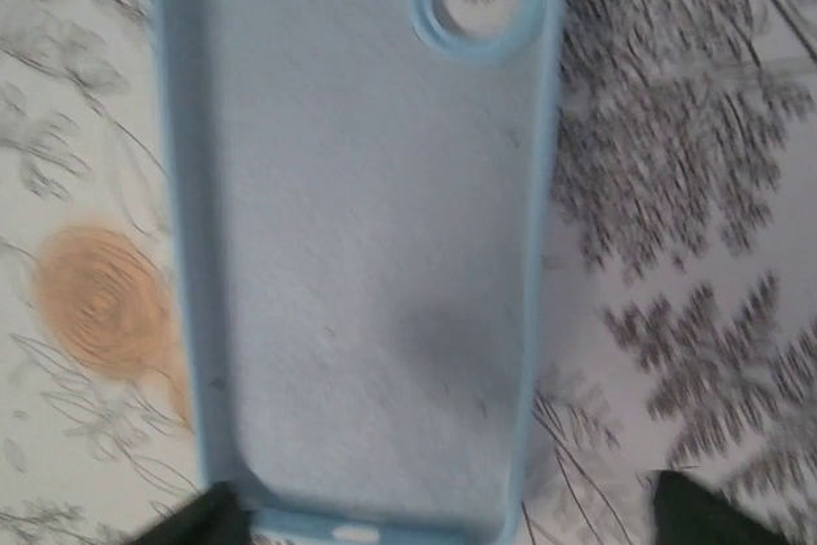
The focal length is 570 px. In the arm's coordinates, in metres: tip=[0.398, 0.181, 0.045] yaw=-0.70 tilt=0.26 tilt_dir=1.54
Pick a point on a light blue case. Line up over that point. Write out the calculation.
Light blue case: at (359, 124)
Spot straight below the gripper: (479, 420)
Error right in the picture ≈ -0.024 m
Error up in the picture ≈ 0.065 m
Picture right, in the arm's axes = (cos(yaw), sin(yaw)) = (cos(-0.70), sin(-0.70)) = (0.765, -0.644)
Picture up, in the arm's axes = (-sin(yaw), cos(yaw)) = (0.644, 0.765)
Move = error right · picture right + error up · picture up = -0.024 · (0.765, -0.644) + 0.065 · (0.644, 0.765) = (0.024, 0.065) m
New position = tip + move = (0.398, 0.181) + (0.024, 0.065) = (0.422, 0.246) m
Length of the move = √(0.024² + 0.065²) = 0.069 m
Already lined up (within 0.02 m)? 0.069 ≥ 0.02, so no
